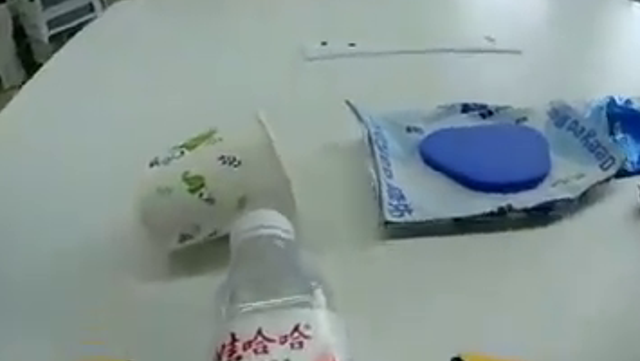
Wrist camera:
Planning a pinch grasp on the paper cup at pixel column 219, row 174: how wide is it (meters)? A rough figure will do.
0.08 meters
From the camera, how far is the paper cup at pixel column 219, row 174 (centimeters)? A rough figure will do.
19 centimeters
